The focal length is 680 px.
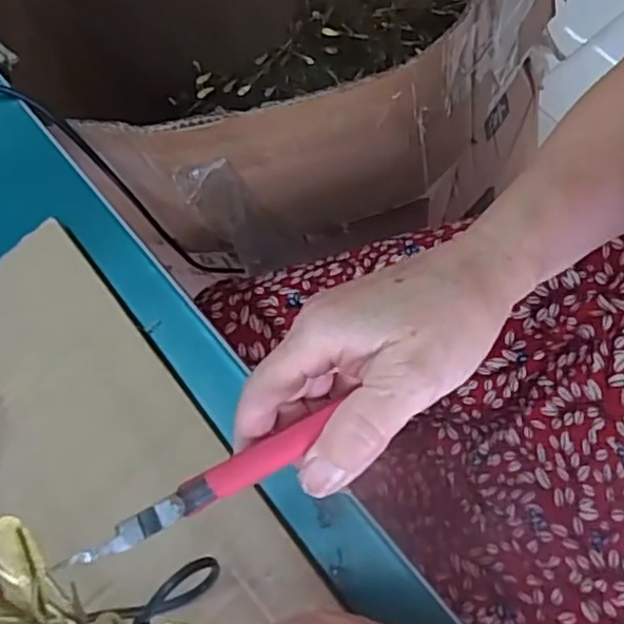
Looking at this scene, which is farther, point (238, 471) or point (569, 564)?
point (569, 564)

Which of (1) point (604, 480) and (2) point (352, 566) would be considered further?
(1) point (604, 480)

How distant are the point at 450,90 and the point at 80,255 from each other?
0.30 meters

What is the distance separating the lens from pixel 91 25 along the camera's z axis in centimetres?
99.8

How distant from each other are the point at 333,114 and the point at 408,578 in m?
0.30

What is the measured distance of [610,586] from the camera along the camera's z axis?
42.7 cm

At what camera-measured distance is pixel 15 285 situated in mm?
430

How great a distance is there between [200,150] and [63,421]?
0.21 m

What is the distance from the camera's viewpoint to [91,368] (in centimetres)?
40.7

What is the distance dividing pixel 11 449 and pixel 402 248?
0.30 meters

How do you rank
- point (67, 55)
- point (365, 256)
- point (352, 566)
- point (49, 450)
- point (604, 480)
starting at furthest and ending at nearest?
point (67, 55), point (365, 256), point (604, 480), point (49, 450), point (352, 566)

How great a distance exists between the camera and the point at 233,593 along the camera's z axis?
0.36 metres

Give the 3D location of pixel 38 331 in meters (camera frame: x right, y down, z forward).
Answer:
(-0.155, 0.008, 0.417)

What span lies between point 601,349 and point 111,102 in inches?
35.20

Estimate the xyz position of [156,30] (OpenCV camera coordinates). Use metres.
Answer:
(-0.261, -0.477, 1.119)

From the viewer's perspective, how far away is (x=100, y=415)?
1.315ft

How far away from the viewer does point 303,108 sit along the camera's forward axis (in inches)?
18.36

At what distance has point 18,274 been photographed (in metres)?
0.43

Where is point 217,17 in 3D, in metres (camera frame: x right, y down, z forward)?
(-0.167, -0.523, 1.161)

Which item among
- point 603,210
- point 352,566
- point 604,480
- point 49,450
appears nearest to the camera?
point 603,210

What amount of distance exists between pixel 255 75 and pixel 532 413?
0.94 meters

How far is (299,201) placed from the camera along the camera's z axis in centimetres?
59.4

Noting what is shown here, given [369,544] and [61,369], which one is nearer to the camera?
[369,544]
